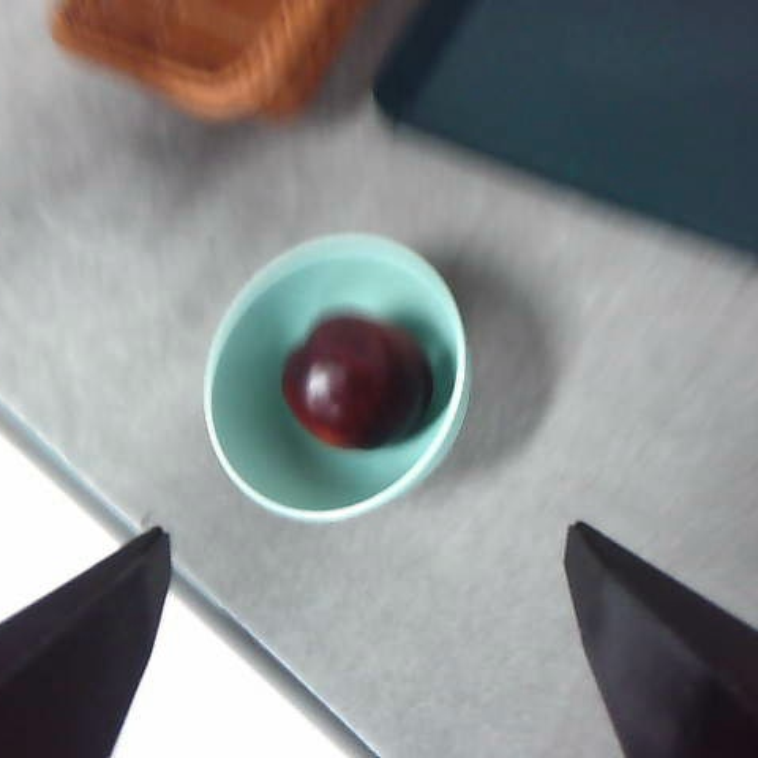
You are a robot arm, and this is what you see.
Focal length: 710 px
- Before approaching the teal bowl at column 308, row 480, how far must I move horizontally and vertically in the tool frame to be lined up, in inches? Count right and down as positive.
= [-1.1, 3.3]
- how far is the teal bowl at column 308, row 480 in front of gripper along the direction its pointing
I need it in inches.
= 6.8
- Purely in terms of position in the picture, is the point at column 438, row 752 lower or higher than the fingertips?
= lower
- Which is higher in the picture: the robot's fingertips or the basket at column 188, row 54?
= the basket at column 188, row 54
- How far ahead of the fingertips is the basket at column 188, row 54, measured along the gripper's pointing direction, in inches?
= 15.5
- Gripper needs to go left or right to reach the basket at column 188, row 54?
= left
